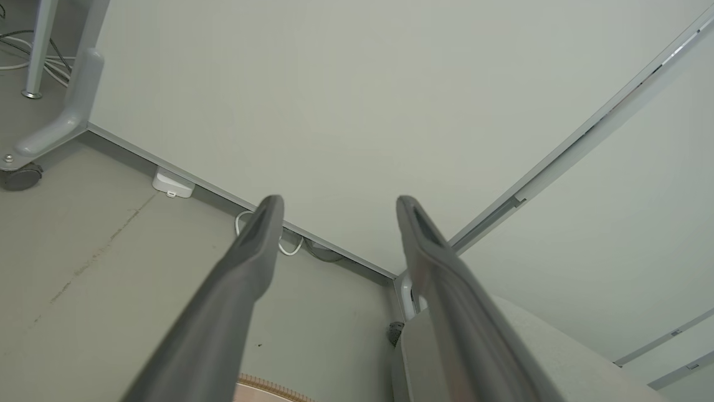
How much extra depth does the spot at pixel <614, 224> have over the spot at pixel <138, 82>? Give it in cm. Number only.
29.9
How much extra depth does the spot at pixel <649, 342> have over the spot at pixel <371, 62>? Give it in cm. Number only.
63.6
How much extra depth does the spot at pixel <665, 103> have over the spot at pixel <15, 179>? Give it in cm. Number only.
17.3
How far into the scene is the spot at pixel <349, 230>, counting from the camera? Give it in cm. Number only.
87.3
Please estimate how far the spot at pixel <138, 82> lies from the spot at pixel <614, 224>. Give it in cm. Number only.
130.5
